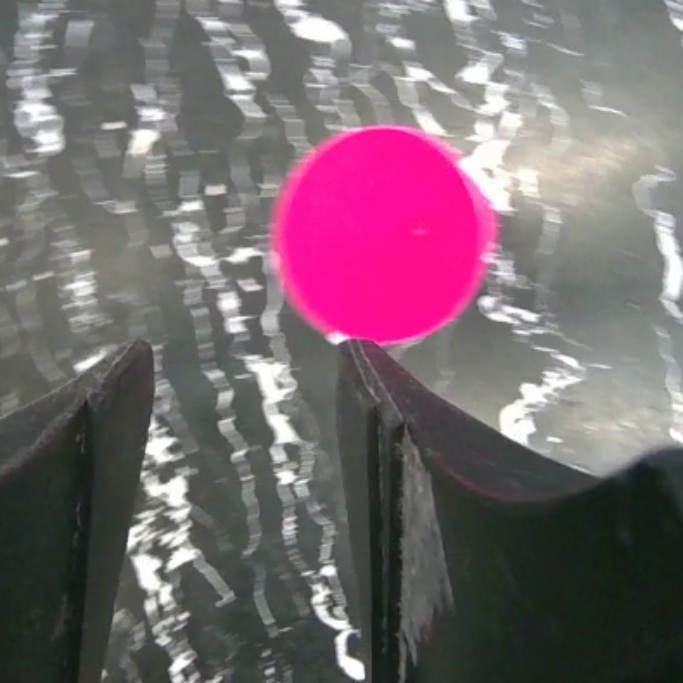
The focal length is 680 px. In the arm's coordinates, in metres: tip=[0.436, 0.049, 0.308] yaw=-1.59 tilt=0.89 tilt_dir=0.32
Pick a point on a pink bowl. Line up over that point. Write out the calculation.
Pink bowl: pixel (381, 225)
Going straight down, the gripper lands at: (373, 301)
Error right in the image: about 0.002 m
Error up in the image: about 0.029 m
Image right, in the arm's axes = (cos(yaw), sin(yaw)) = (cos(-1.59), sin(-1.59)) = (-0.019, -1.000)
Image up, in the arm's axes = (-sin(yaw), cos(yaw)) = (1.000, -0.019)
Move = error right * image right + error up * image up = 0.002 * (-0.019, -1.000) + 0.029 * (1.000, -0.019) = (0.029, -0.003) m
New position = tip + move = (0.436, 0.049) + (0.029, -0.003) = (0.465, 0.046) m
Distance to move = sqrt(0.029^2 + (-0.003)^2) = 0.029 m
Lined up before the move (within 0.02 m)? 0.029 >= 0.02, so no
